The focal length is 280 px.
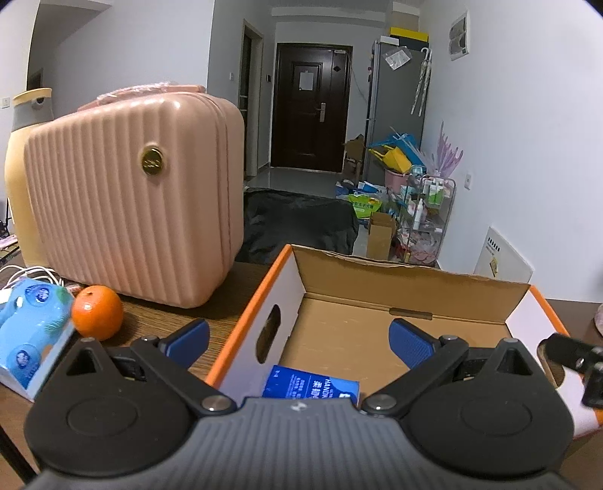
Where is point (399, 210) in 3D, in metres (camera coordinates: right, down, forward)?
(0.767, -0.318, 2.077)

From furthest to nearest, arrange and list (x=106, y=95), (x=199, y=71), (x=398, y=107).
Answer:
(x=398, y=107) > (x=199, y=71) > (x=106, y=95)

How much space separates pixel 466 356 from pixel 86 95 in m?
3.653

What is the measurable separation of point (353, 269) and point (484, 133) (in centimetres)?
145.1

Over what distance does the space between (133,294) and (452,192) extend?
182.6 centimetres

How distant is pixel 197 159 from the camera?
0.222 m

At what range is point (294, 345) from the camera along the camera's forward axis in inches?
10.96

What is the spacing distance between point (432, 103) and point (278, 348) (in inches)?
102.28

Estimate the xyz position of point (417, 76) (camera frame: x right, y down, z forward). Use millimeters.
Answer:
(1111, -1671, 2135)

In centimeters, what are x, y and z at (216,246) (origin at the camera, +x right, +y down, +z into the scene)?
(-8.8, -0.6, 28.6)

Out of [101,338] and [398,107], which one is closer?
[101,338]

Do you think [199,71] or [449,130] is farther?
[199,71]

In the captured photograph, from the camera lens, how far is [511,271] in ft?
2.988

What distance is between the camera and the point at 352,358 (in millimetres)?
268

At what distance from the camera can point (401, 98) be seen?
226.9 centimetres

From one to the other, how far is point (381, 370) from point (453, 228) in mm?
1655

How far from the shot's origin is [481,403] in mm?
50

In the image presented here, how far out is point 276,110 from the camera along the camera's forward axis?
13.529 feet

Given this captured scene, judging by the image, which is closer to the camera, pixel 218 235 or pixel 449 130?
pixel 218 235

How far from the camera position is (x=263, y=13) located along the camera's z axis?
2791mm

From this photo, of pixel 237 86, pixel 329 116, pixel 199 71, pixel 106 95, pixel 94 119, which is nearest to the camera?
pixel 94 119

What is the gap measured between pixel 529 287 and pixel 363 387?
252 millimetres

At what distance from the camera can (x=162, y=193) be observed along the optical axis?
0.227 meters
